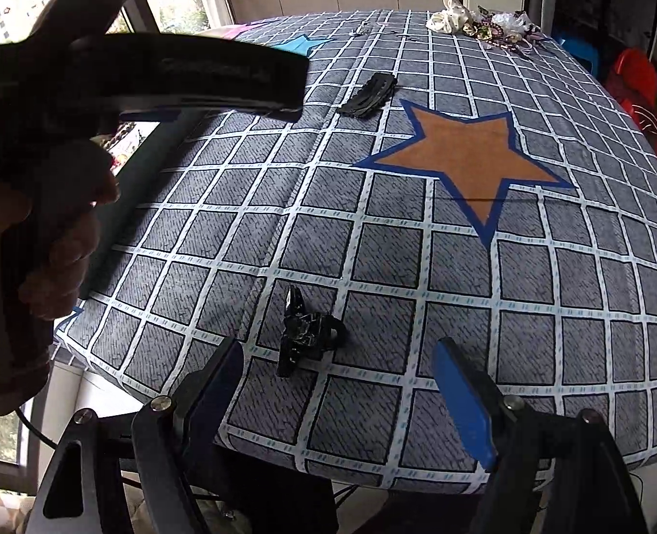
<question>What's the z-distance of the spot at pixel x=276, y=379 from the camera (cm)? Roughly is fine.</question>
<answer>The depth is 13 cm.</answer>
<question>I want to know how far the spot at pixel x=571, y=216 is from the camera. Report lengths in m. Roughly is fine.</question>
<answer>Looks like 0.15 m.</answer>
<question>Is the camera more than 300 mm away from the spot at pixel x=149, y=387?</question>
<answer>no</answer>
